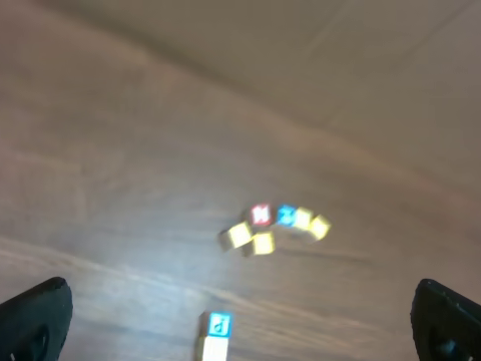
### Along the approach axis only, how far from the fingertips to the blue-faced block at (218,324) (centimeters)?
23.2

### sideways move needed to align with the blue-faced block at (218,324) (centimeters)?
left: 2.4

